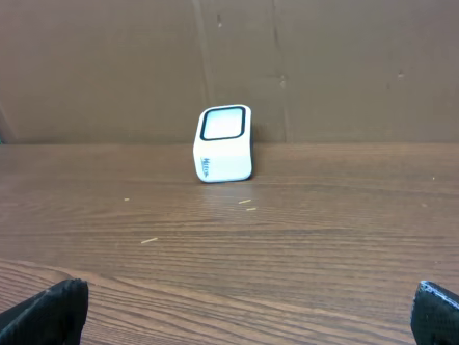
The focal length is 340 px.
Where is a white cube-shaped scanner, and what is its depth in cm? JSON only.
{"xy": [223, 146], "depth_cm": 51.8}
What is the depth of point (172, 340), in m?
0.291
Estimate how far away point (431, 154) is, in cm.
53.0
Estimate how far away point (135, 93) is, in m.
0.721
